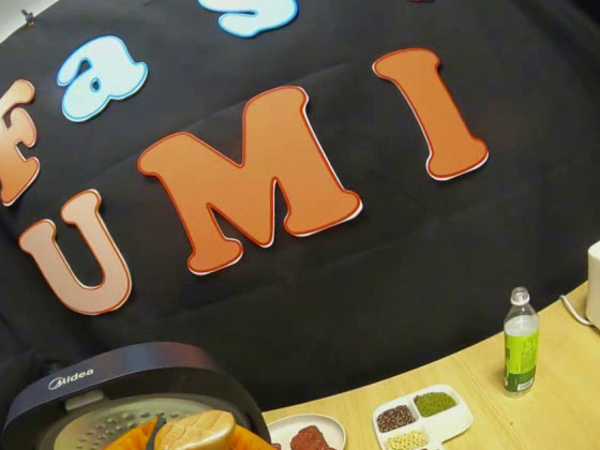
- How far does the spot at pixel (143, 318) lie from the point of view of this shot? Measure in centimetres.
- Around 68.5 centimetres.
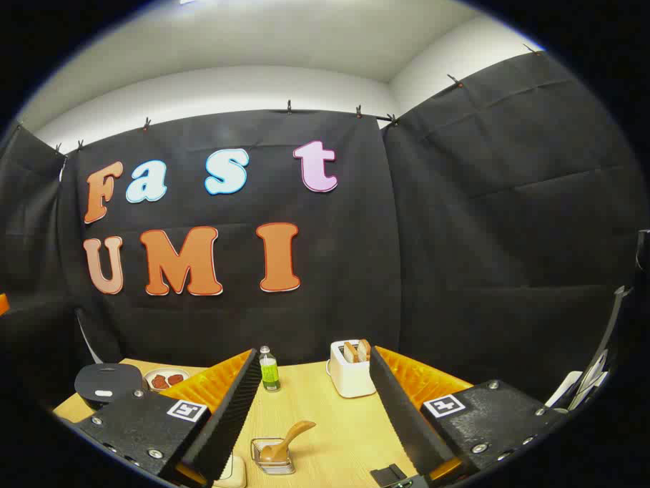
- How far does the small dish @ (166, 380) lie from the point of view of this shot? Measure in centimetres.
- Around 56.0 centimetres.
